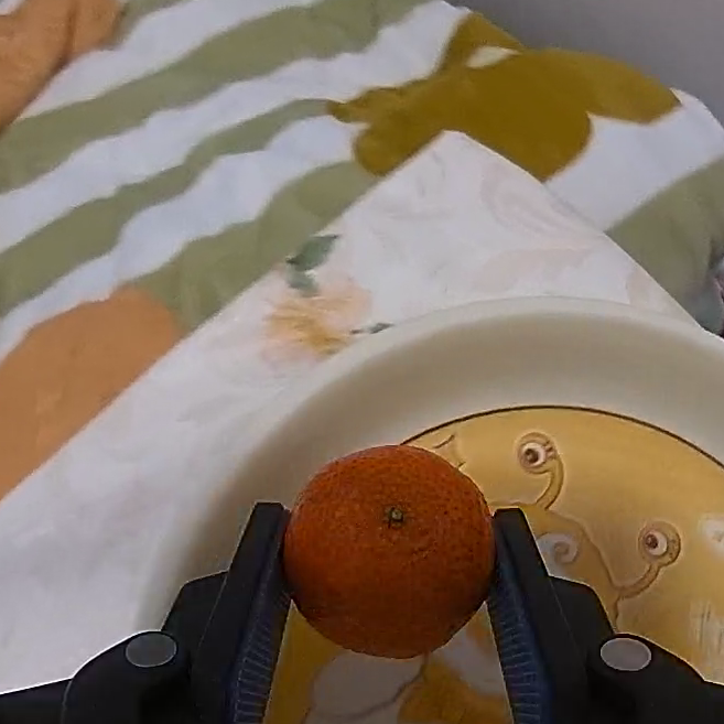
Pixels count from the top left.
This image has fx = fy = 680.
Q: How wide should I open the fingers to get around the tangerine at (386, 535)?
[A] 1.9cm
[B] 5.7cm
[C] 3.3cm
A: [C]
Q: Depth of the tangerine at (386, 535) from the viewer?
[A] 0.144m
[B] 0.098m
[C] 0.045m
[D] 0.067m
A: [B]
